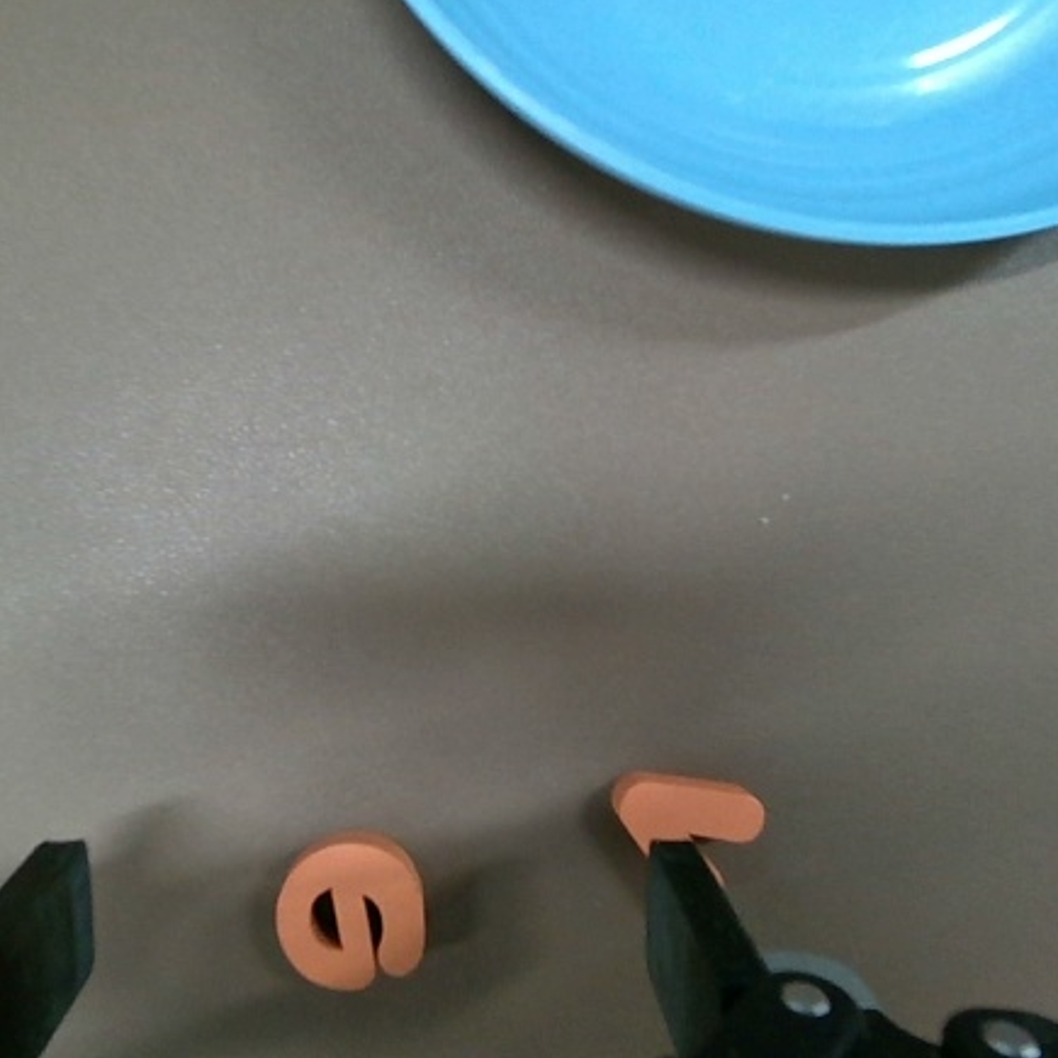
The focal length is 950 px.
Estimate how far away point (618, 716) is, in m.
0.172
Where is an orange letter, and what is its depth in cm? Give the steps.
Position in the image: (361, 869)
Edge pixels: (332, 838), (368, 984)
Span in pixels = √((368 - 332)² + (984 - 838)²) = 150 px
Actual span ≈ 2.6 cm
Distance from the camera = focal length · actual span / span in pixels = 950 · 2.6 / 150 = 16.5 cm
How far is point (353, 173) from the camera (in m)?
0.174
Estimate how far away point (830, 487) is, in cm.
17.5
